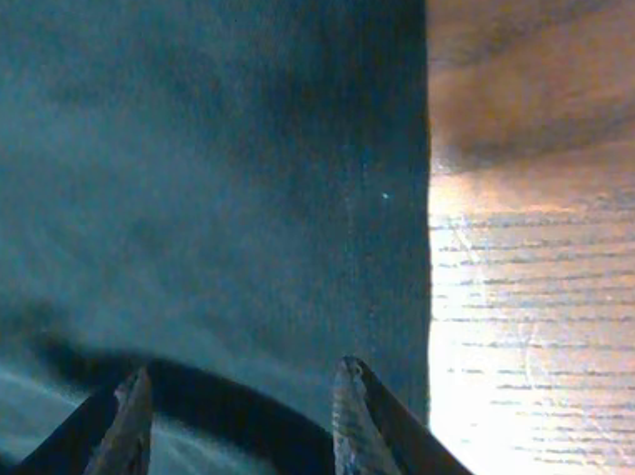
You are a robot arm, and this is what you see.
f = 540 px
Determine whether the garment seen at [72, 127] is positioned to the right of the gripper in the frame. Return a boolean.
False
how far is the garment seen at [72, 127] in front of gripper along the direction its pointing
84 mm.
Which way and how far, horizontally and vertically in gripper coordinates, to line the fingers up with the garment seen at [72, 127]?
Left by 52 mm and up by 24 mm.
